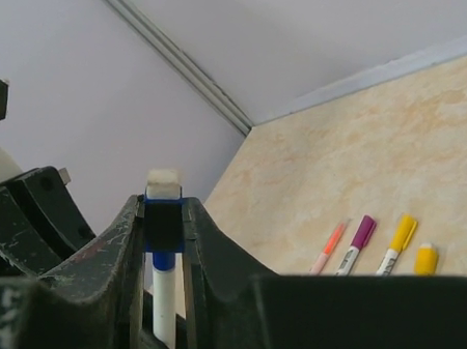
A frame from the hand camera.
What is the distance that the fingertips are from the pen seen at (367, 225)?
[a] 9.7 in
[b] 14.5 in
b

